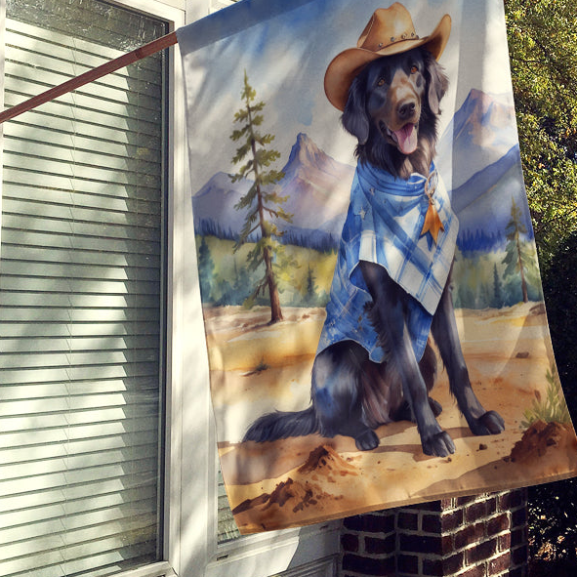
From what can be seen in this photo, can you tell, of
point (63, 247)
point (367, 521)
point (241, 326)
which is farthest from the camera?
point (367, 521)

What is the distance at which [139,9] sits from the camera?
3.47 meters

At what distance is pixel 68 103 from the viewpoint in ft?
10.7

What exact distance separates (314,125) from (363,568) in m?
2.56

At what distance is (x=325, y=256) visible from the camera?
8.22 ft

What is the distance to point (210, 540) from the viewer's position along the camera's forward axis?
3.75 m

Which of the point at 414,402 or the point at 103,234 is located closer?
the point at 414,402

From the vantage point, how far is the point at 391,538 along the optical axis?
440 centimetres

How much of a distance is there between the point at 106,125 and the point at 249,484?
153cm

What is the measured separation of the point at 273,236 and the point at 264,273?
0.10m

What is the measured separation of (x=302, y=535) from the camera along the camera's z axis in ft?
13.9

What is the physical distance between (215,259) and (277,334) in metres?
0.25

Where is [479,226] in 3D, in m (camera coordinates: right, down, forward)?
(0.52, -0.17, 2.55)

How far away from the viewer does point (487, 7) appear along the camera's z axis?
2.56 metres

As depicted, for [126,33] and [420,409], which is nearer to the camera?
[420,409]

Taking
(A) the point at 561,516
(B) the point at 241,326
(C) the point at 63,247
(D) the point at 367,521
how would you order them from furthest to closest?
1. (A) the point at 561,516
2. (D) the point at 367,521
3. (C) the point at 63,247
4. (B) the point at 241,326

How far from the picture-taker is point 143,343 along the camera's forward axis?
351cm

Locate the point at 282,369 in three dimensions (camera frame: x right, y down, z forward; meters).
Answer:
(-0.01, 0.21, 2.48)

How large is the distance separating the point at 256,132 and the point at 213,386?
0.65 m

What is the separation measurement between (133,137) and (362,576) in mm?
2248

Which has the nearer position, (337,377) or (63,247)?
(337,377)

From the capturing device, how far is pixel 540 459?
2593mm

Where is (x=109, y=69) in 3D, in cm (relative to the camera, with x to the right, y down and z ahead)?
(-49, -60, 263)
